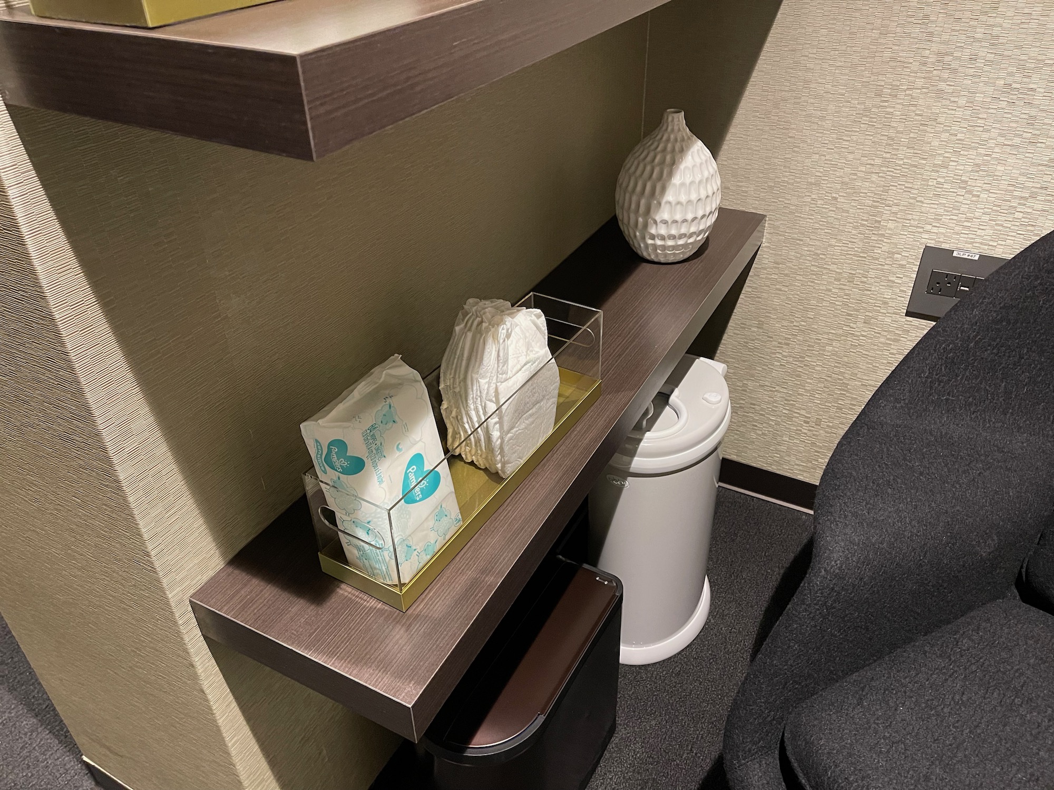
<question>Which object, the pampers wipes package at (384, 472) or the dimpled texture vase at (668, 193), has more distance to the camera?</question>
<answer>the dimpled texture vase</answer>
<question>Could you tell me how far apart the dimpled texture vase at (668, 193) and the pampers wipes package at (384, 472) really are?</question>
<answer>56.9 cm</answer>
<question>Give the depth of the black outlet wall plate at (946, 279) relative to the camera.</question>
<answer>141.7 cm</answer>
